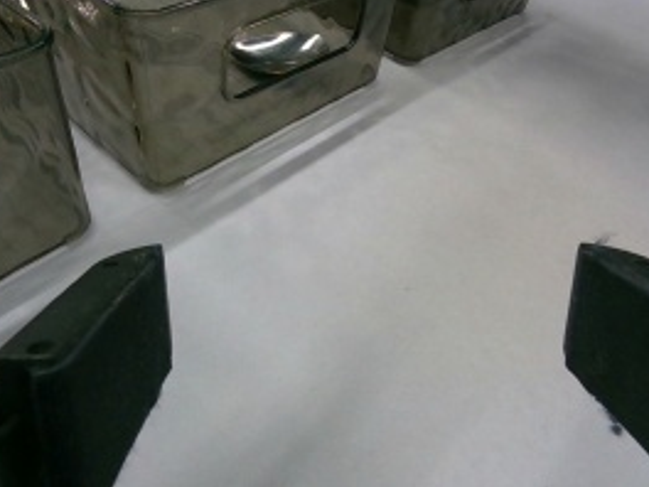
Are the camera and point column 227, row 274 separated by more than 3.7 in? (yes/no)
Yes
Camera distance of point column 342, row 254?
Point column 342, row 254 is at a depth of 8.3 in.
As seen in the photo, which lies farther from the camera: point column 480, row 138 or point column 583, row 404?
Of point column 480, row 138 and point column 583, row 404, the camera is farther from point column 480, row 138.
